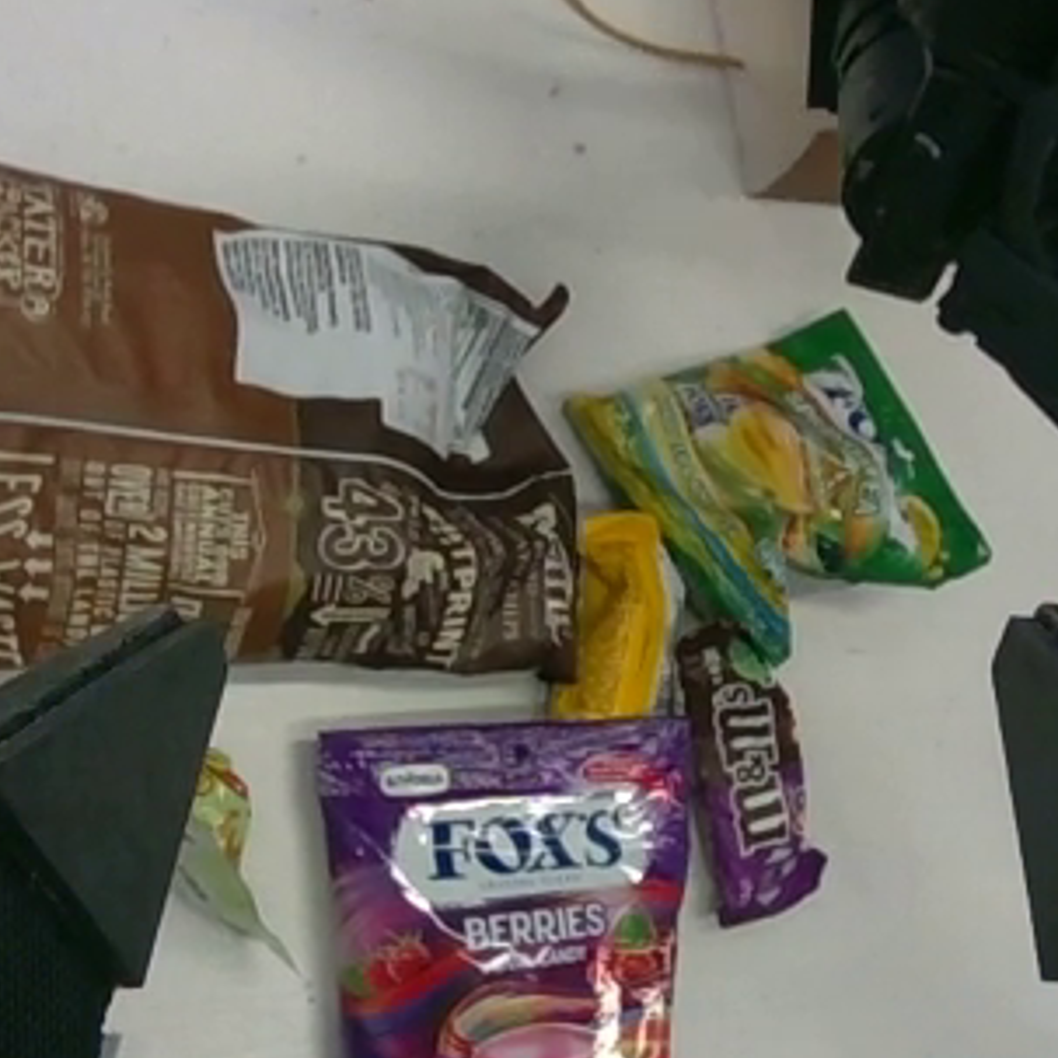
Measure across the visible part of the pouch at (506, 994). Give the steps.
Real size ≈ 11.4 cm
Edges: (339, 1002), (670, 988)
Apparent size = √((670 − 339)² + (1002 − 988)²) = 331 px
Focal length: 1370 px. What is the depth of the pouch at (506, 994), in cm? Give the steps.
Distance from the camera = focal length × real size / apparent size = 1370 × 11.4 / 331 = 47.2 cm
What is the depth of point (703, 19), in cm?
65.0
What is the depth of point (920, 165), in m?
0.38
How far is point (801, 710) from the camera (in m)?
0.59
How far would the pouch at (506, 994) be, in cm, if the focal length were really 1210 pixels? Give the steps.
Distance from the camera = focal length × real size / apparent size = 1210 × 11.4 / 331 = 41.7 cm
